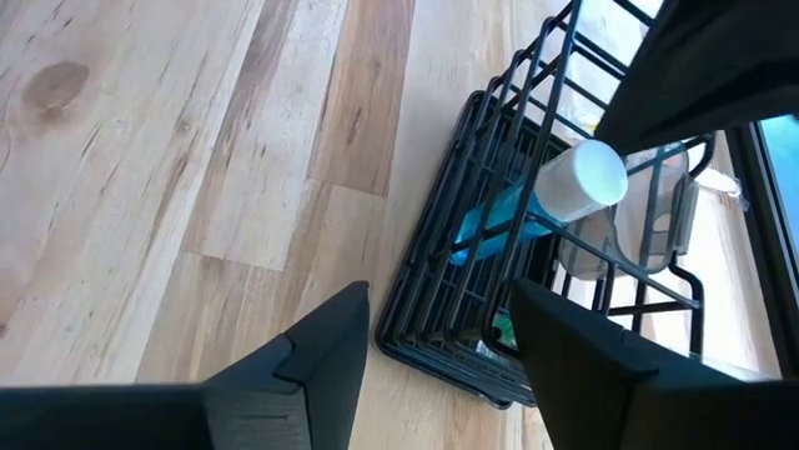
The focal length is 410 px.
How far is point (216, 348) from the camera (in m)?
0.165
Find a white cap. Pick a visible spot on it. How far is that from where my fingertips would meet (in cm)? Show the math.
Where the fingertips would meet: pixel (448, 294), depth ≈ 10.9 cm
White cap: pixel (581, 181), depth ≈ 12.4 cm
Ahead = object depth − fingertip depth = 12.4 − 10.9 = 1.5 cm
Right of the fingertips ≈ 4.2 cm
Down from the fingertips ≈ -3.2 cm
Total distance = √(ahead² + right² + down²) = √(1.5² + 4.2² + (-3.2)²) = 5.5 cm
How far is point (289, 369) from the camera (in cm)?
6.1
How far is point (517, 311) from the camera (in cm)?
10.0
